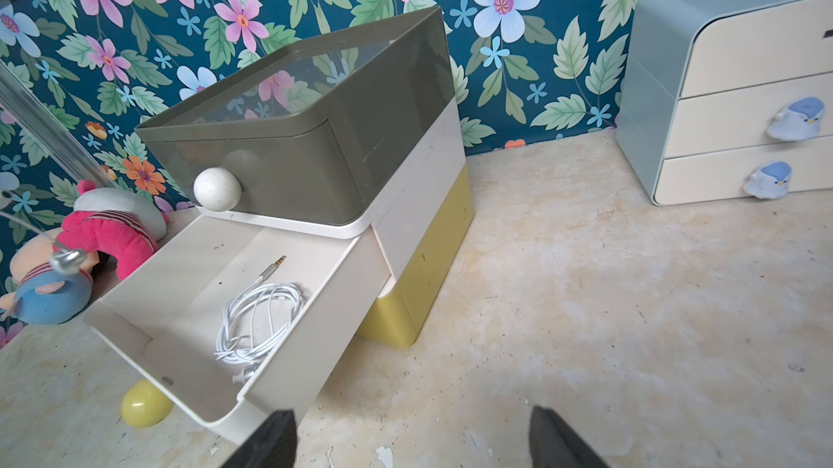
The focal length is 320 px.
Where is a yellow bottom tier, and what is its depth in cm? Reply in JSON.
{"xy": [430, 262], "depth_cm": 31.6}
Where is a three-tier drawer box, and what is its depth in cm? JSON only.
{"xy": [406, 128], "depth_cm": 25.0}
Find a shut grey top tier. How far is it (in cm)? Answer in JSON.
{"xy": [276, 162], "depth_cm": 19.7}
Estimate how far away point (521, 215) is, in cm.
39.2
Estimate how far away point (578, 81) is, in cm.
46.9
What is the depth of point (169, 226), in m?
0.655
